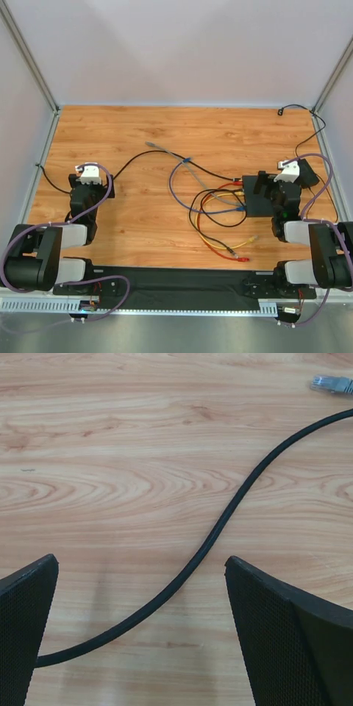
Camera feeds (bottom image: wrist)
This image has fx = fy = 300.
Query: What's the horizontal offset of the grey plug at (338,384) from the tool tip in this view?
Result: 183 mm to the right, roughly.
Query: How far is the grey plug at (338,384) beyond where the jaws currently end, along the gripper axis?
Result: About 198 mm.
